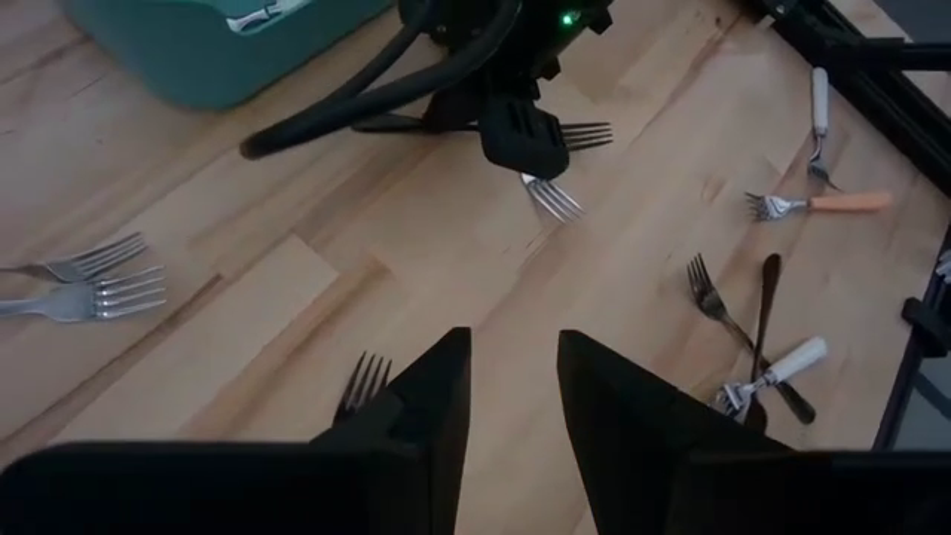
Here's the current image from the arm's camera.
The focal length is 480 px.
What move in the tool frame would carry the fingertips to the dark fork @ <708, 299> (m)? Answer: 0.183 m right, 0.105 m down, 0.278 m forward
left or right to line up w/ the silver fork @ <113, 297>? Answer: left
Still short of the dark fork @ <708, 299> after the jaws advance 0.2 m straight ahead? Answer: yes
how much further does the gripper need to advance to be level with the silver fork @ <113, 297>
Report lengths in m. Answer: 0.161 m
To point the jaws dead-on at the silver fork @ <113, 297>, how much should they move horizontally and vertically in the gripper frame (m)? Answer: 0.226 m left, 0.054 m down
